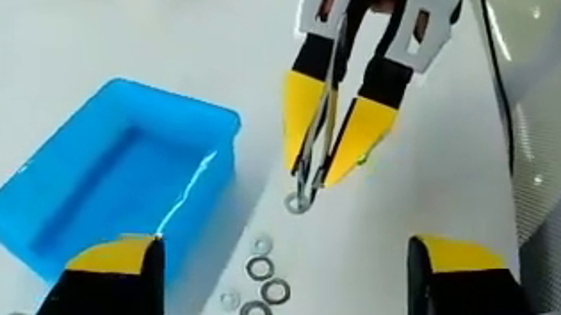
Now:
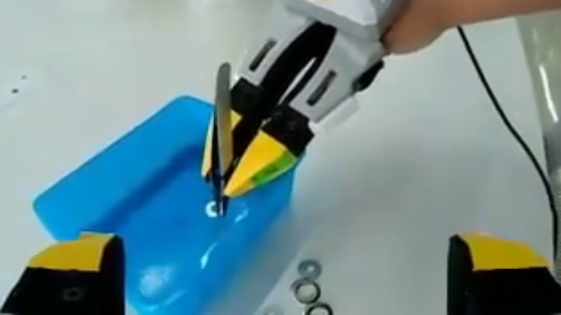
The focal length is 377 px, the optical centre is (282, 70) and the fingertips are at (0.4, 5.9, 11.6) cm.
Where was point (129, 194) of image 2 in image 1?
[75, 188]
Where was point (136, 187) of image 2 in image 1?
[81, 180]
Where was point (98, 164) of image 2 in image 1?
[40, 162]
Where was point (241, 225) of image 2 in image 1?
[188, 203]
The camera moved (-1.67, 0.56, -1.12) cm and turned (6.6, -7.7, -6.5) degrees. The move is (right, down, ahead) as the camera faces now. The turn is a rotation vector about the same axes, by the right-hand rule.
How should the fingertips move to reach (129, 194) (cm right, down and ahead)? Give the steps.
Same point in image 1: (75, 188)
Lens distortion: too large to triangulate
Estimated depth ≈ 26.8 cm
Right of the camera ≈ -12.1 cm
Down from the camera ≈ 9.8 cm
Offset = (right, down, depth) - fingertips = (-12.1, 9.8, 26.8) - (0.4, 5.9, 11.6) = (-12.5, 3.9, 15.2) cm
Would closing now pinch that exact spot? no
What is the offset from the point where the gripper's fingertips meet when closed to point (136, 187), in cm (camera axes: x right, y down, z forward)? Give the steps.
Same point in image 1: (81, 180)
Lens distortion: too large to triangulate
Estimated depth ≈ 27.4 cm
Right of the camera ≈ -11.7 cm
Down from the camera ≈ 9.4 cm
Offset = (right, down, depth) - fingertips = (-11.7, 9.4, 27.4) - (0.4, 5.9, 11.6) = (-12.1, 3.5, 15.8) cm
Would closing now pinch that exact spot? no
